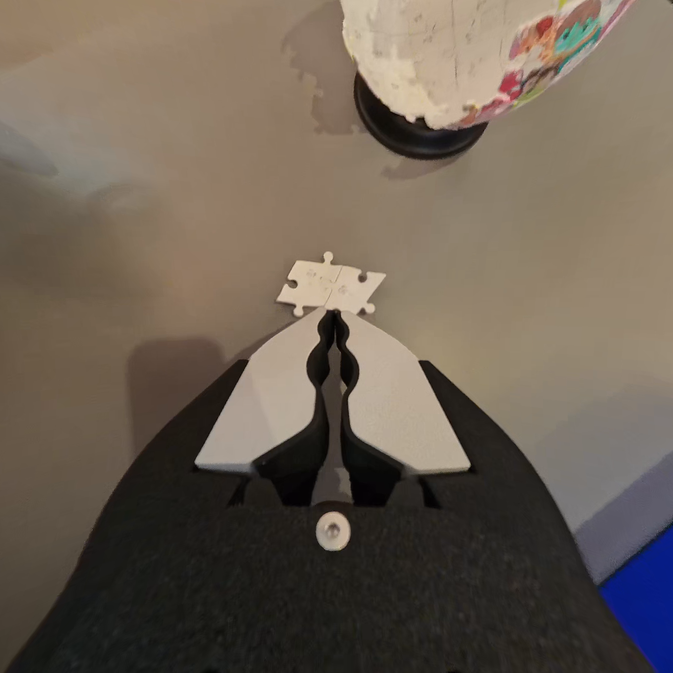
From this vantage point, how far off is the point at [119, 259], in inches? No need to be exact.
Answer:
The point at [119, 259] sits about 6 in away.
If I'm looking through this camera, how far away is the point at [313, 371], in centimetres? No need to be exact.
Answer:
I'd say 9 cm.
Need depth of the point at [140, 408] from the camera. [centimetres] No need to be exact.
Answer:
Close to 15 cm.
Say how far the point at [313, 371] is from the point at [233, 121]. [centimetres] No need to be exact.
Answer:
My estimate is 18 cm.
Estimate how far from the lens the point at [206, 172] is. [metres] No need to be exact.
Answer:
The point at [206, 172] sits about 0.17 m away.
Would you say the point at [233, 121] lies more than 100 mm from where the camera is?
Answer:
Yes.
